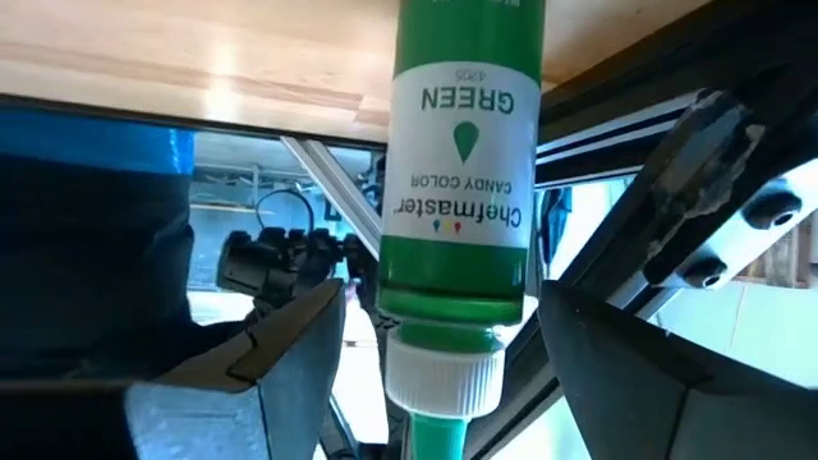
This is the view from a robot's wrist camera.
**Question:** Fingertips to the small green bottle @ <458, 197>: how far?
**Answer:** 1.4 inches.

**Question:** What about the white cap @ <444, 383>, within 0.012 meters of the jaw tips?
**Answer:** No.

